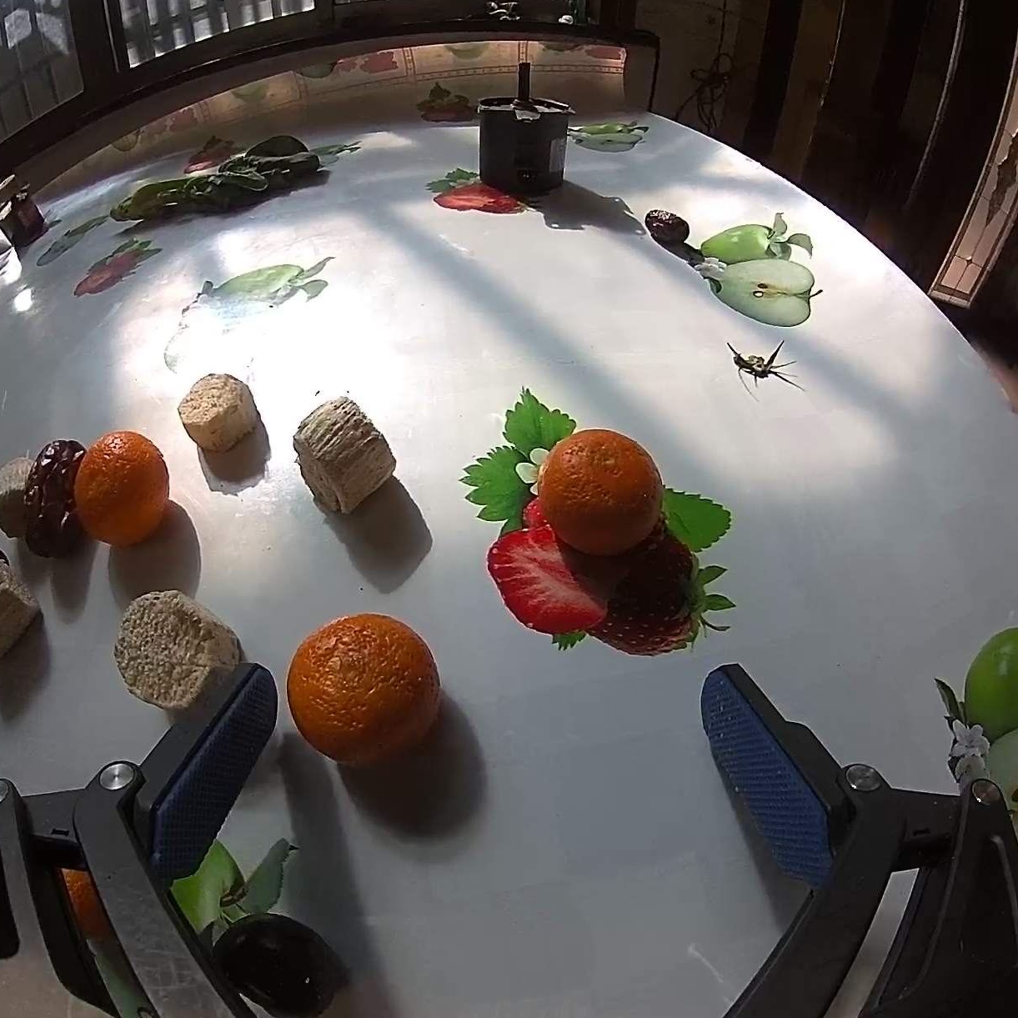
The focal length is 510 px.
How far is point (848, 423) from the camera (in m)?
0.17
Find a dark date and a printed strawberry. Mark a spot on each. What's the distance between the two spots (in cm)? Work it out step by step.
Dark date: pixel (54, 531), depth ≈ 12.6 cm
Printed strawberry: pixel (545, 595), depth ≈ 13.2 cm
Gap across the image ≈ 16.1 cm
Depth gap = 13.2 - 12.6 = 0.6 cm
Distance = √(gap across the image² + depth gap²) = √(16.1² + 0.6²) = 16.1 cm
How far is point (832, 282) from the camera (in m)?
0.20
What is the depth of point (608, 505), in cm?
12.3
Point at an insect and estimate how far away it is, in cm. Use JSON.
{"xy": [749, 365], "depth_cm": 18.4}
